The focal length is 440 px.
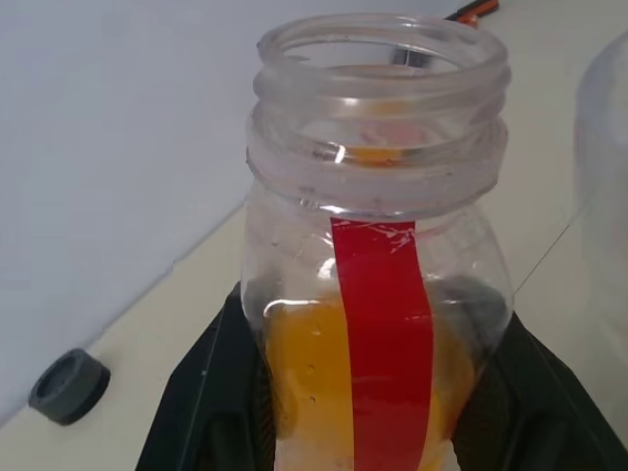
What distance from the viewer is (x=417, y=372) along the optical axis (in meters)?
0.060

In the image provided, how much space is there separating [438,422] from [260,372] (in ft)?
0.091

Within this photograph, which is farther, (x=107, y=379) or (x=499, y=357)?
(x=107, y=379)

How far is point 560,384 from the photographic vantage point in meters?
0.063

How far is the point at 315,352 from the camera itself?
60mm

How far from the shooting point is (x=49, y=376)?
0.408 metres

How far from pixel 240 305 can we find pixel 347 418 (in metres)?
0.024

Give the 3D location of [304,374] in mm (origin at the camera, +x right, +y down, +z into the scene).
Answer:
(-1, 20, 62)

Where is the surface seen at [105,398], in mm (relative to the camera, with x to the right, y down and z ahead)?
(-187, 147, 389)

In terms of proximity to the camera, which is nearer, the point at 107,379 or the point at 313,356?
the point at 313,356

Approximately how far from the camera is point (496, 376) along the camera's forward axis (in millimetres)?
62

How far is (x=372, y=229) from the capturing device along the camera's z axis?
66 millimetres

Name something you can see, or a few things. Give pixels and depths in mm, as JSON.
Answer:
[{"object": "drink", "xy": [315, 409], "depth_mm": 64}]

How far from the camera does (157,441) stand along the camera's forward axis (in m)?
0.056

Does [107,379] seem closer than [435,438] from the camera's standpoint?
No

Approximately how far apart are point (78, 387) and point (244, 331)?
0.389 metres

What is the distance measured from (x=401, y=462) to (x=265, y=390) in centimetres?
2.5

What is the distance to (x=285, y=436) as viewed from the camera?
70mm
